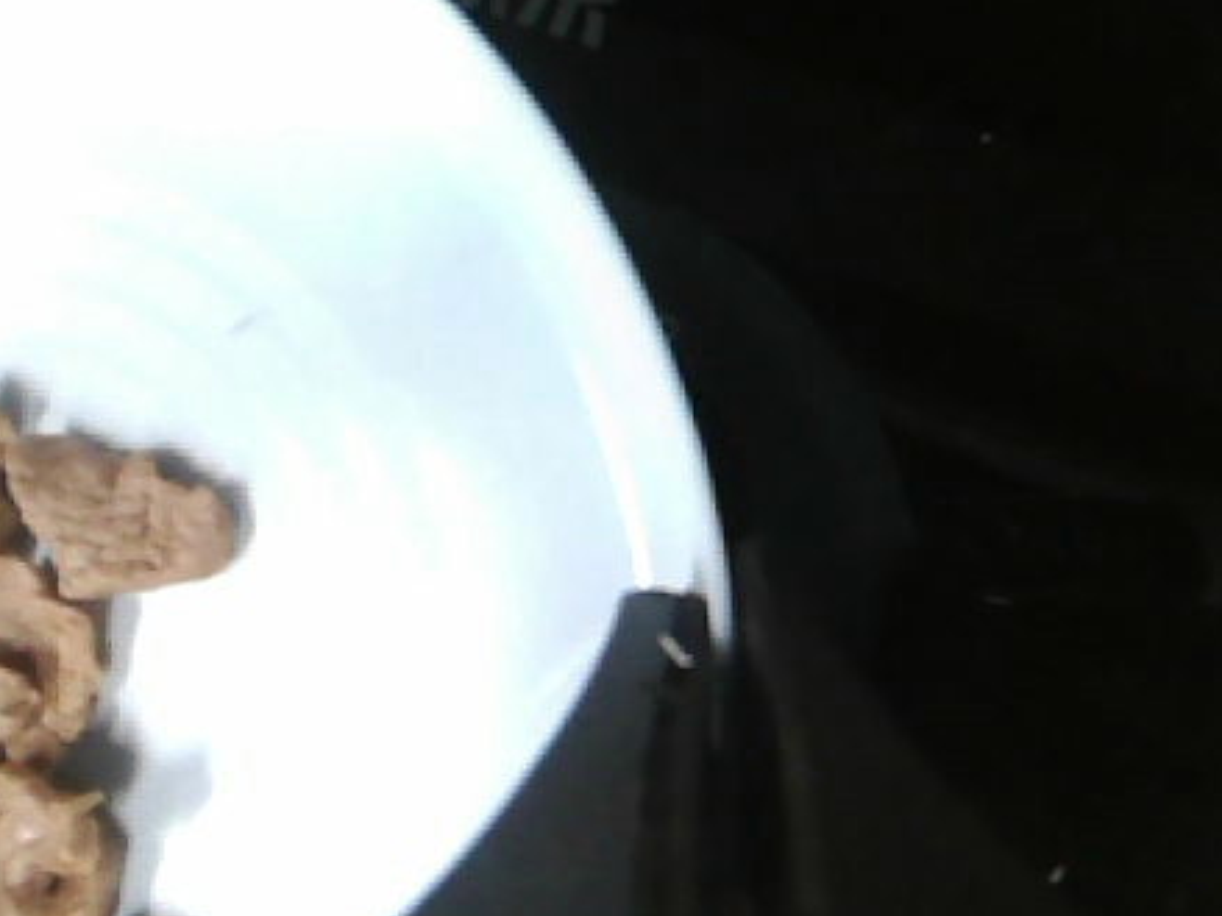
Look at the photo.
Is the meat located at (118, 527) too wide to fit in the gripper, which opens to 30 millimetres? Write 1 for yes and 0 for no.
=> 0
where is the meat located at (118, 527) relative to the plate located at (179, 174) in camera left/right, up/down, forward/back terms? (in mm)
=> 7 to the left, 37 down and 3 forward
